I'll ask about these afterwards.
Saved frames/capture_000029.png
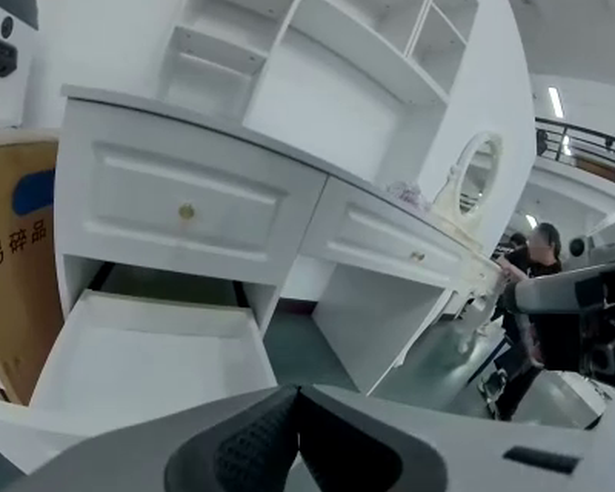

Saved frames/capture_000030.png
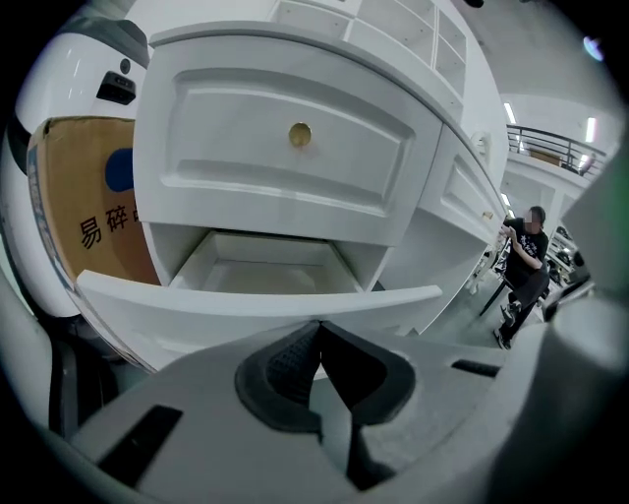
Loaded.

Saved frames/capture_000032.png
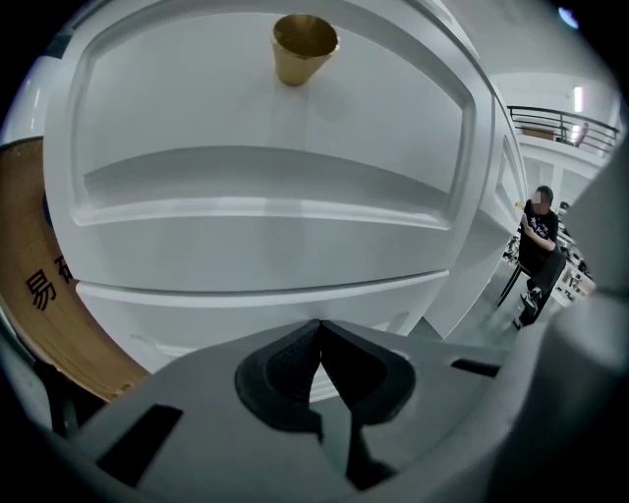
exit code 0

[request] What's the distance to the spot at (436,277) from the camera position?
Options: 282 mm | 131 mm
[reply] 131 mm
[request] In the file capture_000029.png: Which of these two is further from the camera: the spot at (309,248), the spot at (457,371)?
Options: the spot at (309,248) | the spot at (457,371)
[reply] the spot at (457,371)
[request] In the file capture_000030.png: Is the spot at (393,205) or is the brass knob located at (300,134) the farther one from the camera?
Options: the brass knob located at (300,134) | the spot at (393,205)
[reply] the spot at (393,205)
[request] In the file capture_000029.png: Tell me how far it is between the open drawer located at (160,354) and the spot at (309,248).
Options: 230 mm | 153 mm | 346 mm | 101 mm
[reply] 346 mm
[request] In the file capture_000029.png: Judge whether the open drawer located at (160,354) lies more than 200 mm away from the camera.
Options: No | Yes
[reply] Yes
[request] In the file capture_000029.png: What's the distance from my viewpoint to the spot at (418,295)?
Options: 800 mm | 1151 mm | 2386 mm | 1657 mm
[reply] 800 mm
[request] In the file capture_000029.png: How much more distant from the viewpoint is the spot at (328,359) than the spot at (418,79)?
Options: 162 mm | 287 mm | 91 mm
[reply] 287 mm
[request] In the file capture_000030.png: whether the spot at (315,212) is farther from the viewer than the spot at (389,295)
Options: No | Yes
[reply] Yes
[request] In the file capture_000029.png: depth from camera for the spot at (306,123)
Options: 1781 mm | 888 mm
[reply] 888 mm
